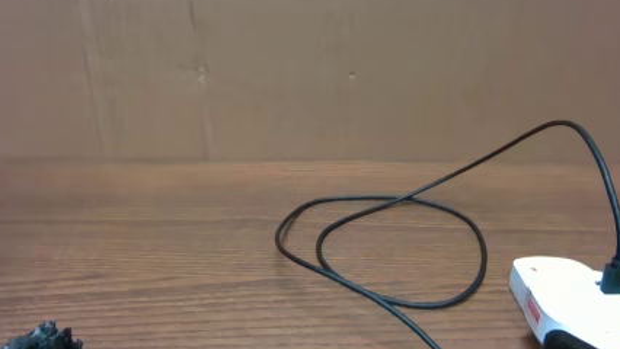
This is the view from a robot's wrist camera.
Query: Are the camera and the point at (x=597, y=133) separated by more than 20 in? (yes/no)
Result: yes
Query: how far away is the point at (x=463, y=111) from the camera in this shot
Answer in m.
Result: about 0.604 m
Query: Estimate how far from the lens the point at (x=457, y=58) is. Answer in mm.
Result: about 578 mm
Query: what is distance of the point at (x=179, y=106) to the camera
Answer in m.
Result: about 0.624 m
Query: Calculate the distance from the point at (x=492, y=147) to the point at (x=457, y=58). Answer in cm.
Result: about 12.9 cm
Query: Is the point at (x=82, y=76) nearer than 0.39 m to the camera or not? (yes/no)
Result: no
